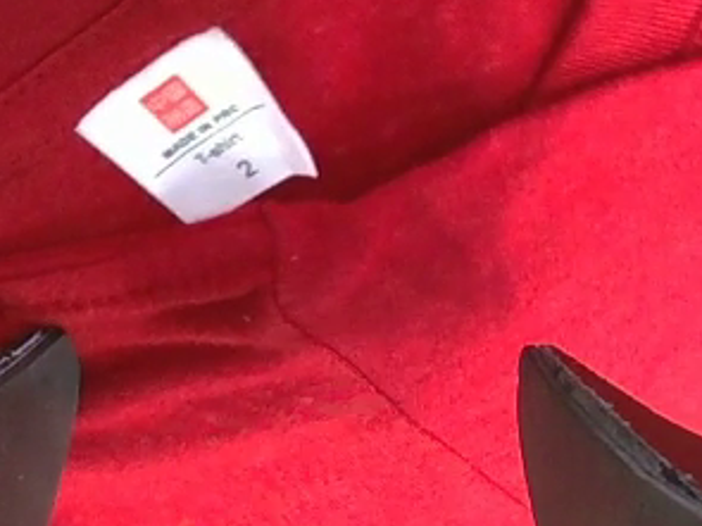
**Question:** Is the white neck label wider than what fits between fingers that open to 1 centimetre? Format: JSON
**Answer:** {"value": true}

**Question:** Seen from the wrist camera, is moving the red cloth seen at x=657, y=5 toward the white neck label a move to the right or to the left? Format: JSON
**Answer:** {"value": "left"}

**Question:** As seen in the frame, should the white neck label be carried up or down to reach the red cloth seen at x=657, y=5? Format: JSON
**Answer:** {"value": "up"}

